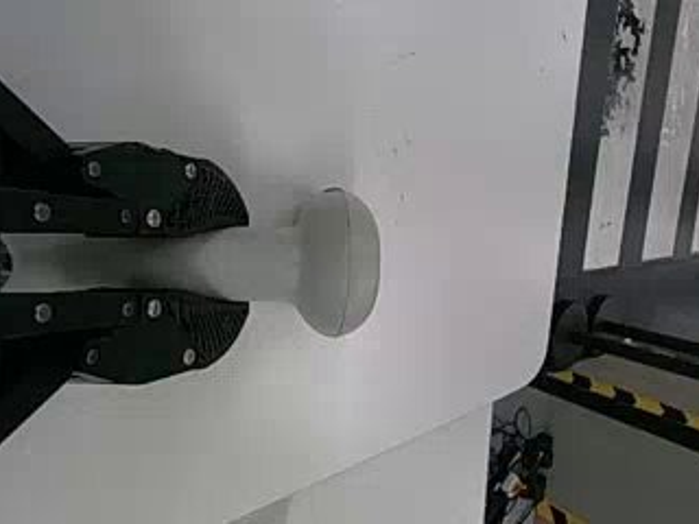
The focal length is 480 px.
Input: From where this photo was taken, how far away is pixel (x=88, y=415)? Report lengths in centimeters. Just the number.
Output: 21.4
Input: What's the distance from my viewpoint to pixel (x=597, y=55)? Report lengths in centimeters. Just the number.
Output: 187.7
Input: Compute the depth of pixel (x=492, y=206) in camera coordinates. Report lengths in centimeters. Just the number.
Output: 36.6
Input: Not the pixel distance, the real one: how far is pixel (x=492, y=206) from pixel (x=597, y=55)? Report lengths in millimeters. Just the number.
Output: 1952
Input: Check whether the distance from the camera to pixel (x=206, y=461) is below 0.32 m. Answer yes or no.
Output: Yes.
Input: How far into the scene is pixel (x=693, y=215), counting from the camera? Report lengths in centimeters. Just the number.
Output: 303.5
